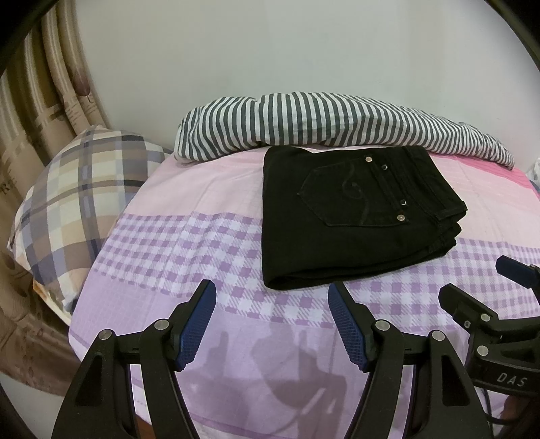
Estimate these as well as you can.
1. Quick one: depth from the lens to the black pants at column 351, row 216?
23.3cm
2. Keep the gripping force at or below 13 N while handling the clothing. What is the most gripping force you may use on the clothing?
I may use at most 13 N of gripping force.
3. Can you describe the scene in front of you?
A folded dark garment lies on a bed with a pink and purple checked sheet, in front of a long black-and-white striped roll. A plaid cloth is draped over something on the left beside a brown curtain, and a pale wall is behind the bed. Black gripper parts reach in from the bottom and right edges.
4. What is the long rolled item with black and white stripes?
A striped bolster or rolled cushion
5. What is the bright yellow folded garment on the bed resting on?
The folded garment is black, not yellow, and it rests on a pink and purple checked sheet.
